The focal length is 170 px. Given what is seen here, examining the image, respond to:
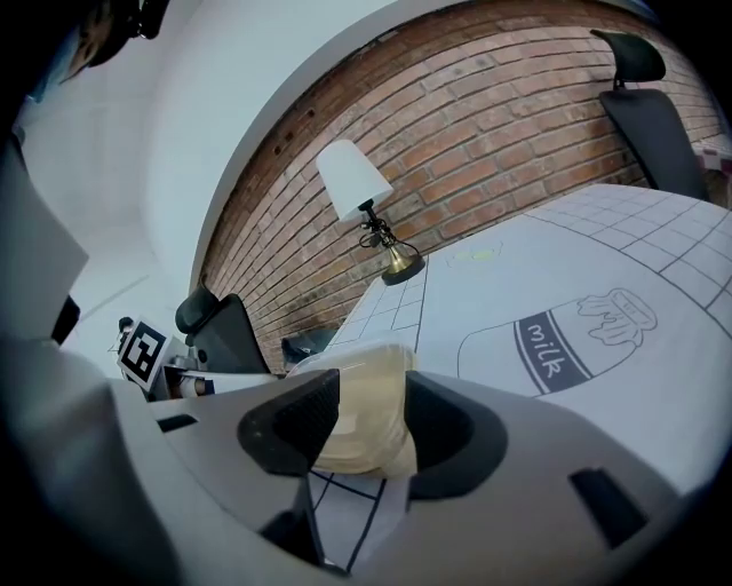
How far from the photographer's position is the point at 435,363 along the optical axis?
171 mm

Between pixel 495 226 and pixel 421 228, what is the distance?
0.219 m

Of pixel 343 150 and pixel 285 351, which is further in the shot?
pixel 285 351

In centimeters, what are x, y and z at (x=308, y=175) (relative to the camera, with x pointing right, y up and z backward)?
(-22.7, 41.6, -53.9)

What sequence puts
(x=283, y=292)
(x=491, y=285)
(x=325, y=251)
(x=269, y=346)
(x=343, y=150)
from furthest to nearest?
(x=269, y=346), (x=283, y=292), (x=325, y=251), (x=343, y=150), (x=491, y=285)

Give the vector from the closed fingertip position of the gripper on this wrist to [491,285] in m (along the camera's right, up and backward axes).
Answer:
(0.184, 0.060, -0.118)

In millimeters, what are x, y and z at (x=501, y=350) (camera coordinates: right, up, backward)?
(123, -57, -136)

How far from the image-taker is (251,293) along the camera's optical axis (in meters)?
1.010

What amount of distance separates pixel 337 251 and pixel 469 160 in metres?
0.529

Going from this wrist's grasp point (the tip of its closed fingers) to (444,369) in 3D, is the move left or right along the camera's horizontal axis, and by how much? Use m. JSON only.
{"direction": "right", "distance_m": 0.081}

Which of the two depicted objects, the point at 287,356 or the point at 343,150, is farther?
the point at 287,356

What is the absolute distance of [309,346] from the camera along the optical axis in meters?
0.728

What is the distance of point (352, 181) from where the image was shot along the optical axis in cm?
35.7

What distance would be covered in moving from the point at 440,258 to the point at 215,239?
1.327m

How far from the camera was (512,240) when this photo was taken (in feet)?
0.946

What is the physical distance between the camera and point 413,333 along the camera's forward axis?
9.34 inches

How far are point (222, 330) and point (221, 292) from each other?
0.873 metres

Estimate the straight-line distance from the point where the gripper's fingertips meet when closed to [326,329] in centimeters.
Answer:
83.3

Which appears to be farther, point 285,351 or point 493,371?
point 285,351

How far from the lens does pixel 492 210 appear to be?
0.415 metres

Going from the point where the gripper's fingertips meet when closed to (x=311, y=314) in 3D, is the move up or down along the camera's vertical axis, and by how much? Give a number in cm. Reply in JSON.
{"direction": "down", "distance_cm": 7.2}

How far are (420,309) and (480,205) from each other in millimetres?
390

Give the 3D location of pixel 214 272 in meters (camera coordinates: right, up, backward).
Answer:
(-1.239, 0.140, -1.092)

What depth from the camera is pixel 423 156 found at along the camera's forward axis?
1.345 ft

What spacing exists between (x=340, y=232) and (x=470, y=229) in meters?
0.439

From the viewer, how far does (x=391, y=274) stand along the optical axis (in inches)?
18.37

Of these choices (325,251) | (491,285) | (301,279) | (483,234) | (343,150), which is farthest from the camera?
(301,279)
